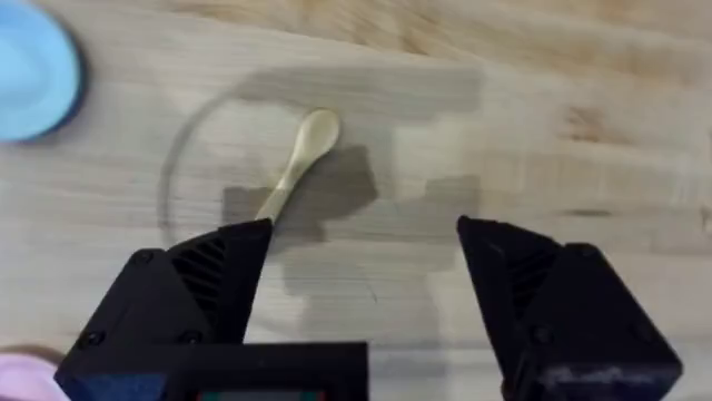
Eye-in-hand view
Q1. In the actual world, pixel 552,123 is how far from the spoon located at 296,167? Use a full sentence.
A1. The vector from pixel 552,123 to the spoon located at 296,167 has a length of 19.9 cm.

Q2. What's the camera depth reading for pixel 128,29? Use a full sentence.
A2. From the look of it, pixel 128,29 is 24.7 cm from the camera.

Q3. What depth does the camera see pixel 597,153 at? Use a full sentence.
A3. From the lens, pixel 597,153 is about 32.8 cm away.

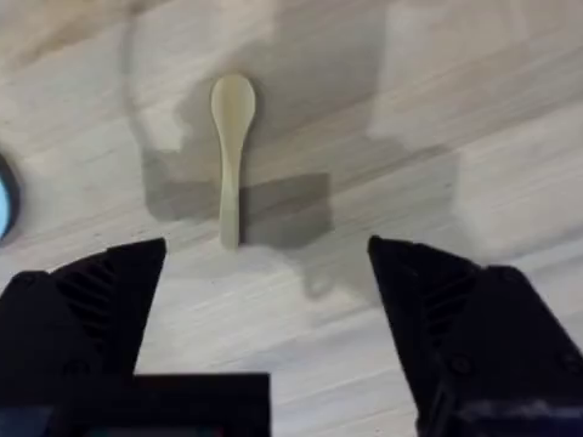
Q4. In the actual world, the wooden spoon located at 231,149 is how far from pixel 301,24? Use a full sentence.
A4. The vector from the wooden spoon located at 231,149 to pixel 301,24 has a length of 7.8 cm.

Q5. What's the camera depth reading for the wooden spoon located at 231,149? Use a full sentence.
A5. From the look of it, the wooden spoon located at 231,149 is 25.5 cm from the camera.

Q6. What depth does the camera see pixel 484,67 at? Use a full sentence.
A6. From the lens, pixel 484,67 is about 25.5 cm away.

